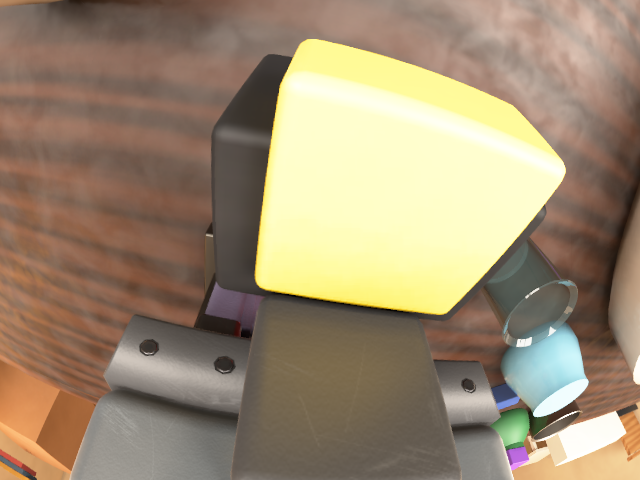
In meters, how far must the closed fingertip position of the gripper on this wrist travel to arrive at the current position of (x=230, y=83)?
0.107

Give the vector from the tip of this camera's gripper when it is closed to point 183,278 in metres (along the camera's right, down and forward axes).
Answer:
(-0.111, 0.035, 0.097)

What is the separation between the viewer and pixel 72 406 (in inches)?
50.22

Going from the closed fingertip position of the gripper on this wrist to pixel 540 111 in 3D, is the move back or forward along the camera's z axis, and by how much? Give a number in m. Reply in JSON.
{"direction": "forward", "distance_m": 0.021}

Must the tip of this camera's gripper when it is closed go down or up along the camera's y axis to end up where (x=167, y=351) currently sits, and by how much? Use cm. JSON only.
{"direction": "down", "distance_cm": 2.7}

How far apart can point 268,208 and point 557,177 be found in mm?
34

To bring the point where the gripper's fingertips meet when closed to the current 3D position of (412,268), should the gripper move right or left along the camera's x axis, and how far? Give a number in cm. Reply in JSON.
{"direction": "right", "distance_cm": 1.8}

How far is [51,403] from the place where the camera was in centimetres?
108.8

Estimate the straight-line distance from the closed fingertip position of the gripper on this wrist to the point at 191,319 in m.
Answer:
0.188

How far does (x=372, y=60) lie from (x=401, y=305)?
3.6 centimetres

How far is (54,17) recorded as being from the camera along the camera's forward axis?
0.433 feet

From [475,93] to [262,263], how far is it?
0.037 metres

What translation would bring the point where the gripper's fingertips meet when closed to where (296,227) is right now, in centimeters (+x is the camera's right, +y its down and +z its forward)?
(0.3, 0.0, -12.1)

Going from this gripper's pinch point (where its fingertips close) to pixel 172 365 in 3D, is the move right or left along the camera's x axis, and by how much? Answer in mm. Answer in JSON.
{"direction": "left", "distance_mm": 26}

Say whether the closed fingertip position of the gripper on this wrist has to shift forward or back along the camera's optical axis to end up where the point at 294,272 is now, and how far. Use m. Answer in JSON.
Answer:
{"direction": "back", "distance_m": 0.114}

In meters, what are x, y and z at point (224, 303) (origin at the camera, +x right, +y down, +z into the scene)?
(-0.028, 0.019, 0.091)

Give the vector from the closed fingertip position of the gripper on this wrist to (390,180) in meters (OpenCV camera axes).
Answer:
(0.013, -0.004, -0.126)

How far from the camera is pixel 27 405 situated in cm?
100.6

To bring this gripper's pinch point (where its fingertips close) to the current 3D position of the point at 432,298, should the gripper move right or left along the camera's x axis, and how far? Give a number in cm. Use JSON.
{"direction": "right", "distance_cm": 2.3}

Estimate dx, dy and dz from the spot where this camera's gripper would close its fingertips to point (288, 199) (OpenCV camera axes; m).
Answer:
(0.002, -0.002, -0.124)
